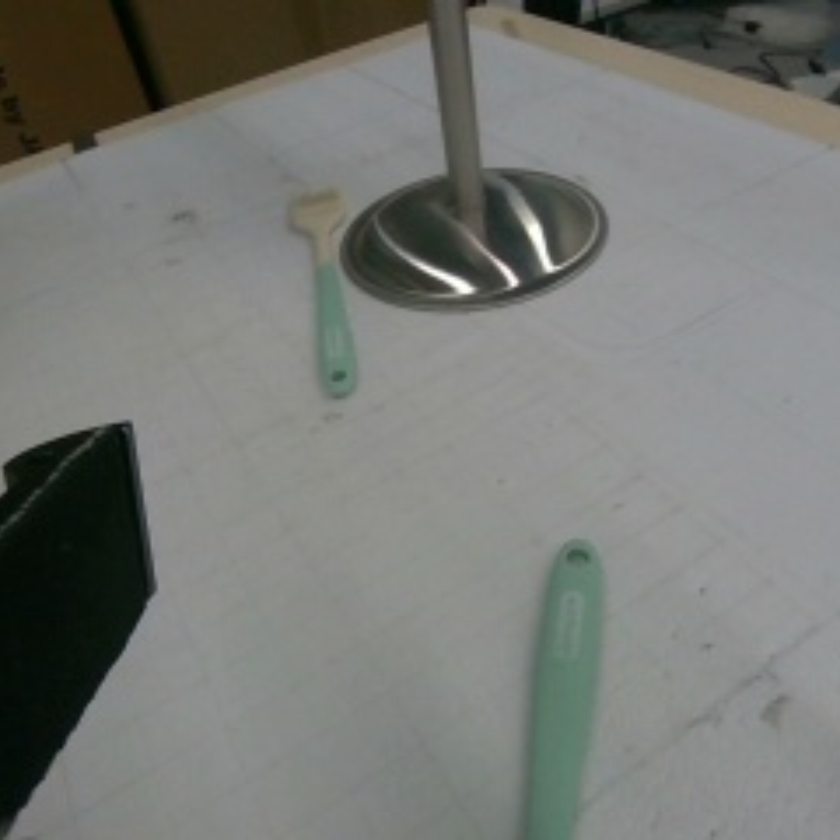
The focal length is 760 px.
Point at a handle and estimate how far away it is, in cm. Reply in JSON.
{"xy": [568, 656], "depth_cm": 22.5}
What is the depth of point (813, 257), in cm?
36.5
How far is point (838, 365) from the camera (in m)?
0.308
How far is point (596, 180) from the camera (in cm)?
45.1
